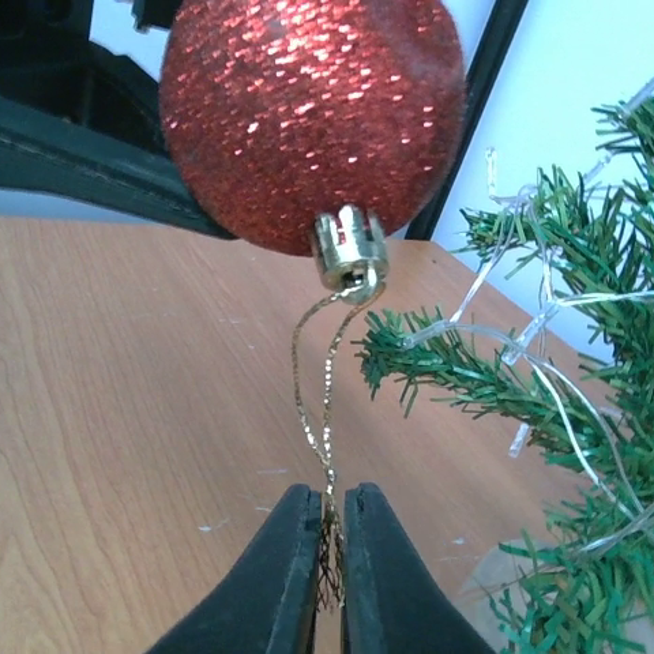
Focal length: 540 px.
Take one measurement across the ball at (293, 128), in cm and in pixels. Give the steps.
Physical span ≈ 4.6 cm
Edge pixels: (162, 128), (461, 128)
Span in the image = 461 − 162 = 299 px
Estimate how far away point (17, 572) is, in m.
0.24
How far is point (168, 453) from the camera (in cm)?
31.9
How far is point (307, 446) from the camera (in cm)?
35.9
